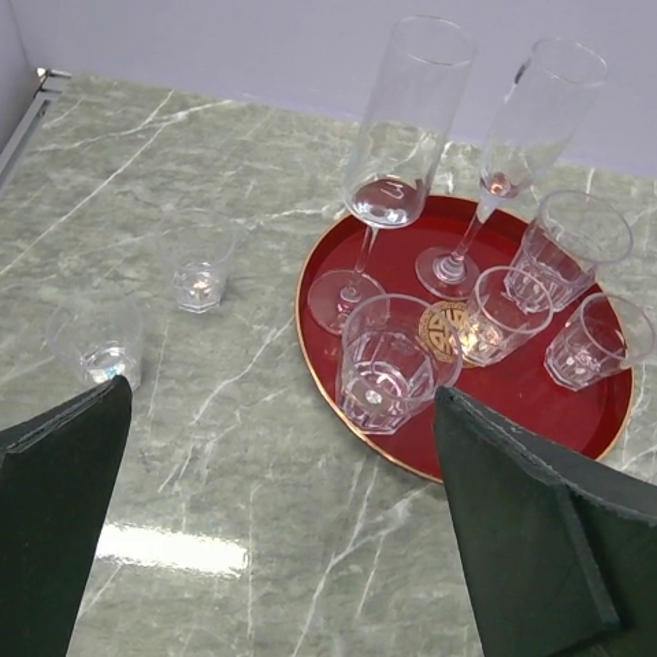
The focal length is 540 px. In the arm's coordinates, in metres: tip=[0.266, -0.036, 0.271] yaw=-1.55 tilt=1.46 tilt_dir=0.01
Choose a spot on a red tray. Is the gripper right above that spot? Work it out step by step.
Red tray: at (585, 420)
Spot straight below the gripper: (236, 563)
Error right in the image ≈ 0.286 m
Error up in the image ≈ 0.122 m
Image right, in the arm's axes = (cos(yaw), sin(yaw)) = (cos(-1.55), sin(-1.55)) = (0.021, -1.000)
Image up, in the arm's axes = (-sin(yaw), cos(yaw)) = (1.000, 0.021)
Move = error right · image right + error up · image up = 0.286 · (0.021, -1.000) + 0.122 · (1.000, 0.021) = (0.128, -0.283) m
Goal = tip + move = (0.266, -0.036) + (0.128, -0.283) = (0.394, -0.319) m
Length of the move = √(0.128² + (-0.283)²) = 0.311 m
Lined up (within 0.02 m)? 0.311 ≥ 0.02, so no
